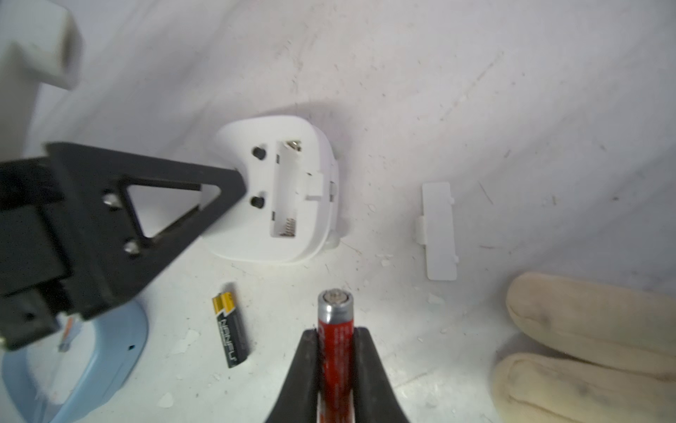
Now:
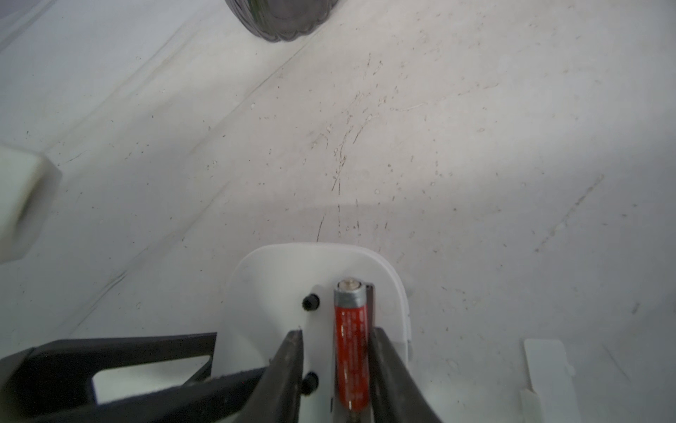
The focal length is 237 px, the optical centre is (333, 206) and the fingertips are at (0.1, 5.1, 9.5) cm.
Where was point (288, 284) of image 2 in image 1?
[245, 146]
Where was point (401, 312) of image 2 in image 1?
[324, 159]
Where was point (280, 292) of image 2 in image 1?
[239, 152]
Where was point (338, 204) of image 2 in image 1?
[296, 102]
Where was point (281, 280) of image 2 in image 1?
[243, 140]
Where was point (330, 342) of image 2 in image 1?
[272, 178]
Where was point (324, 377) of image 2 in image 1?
[268, 199]
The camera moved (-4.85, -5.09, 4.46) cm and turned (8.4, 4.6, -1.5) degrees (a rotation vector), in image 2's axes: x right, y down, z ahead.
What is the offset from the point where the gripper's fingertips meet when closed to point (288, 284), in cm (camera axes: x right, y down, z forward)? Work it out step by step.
Same point in image 1: (245, 146)
Lens distortion: small, but non-square pixels can throw off triangulation
Depth: about 11.2 cm
Right of the camera: about -2.1 cm
Down from the camera: about 3.4 cm
Offset = (right, down, depth) - fingertips = (-2.1, 3.4, 11.2) - (0.1, 5.1, 9.5) = (-2.2, -1.7, 1.7) cm
Would the fingertips close on that exact spot? no
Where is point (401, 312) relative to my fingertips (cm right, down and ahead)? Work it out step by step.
Same point in image 1: (324, 159)
Lens distortion: small, but non-square pixels can throw off triangulation
Depth: about 10.0 cm
Right of the camera: about 2.9 cm
Down from the camera: about 4.1 cm
Offset = (right, down, depth) - fingertips = (2.9, 4.1, 10.0) - (0.1, 5.1, 9.5) = (2.8, -1.0, 0.5) cm
Would the fingertips close on that exact spot? maybe
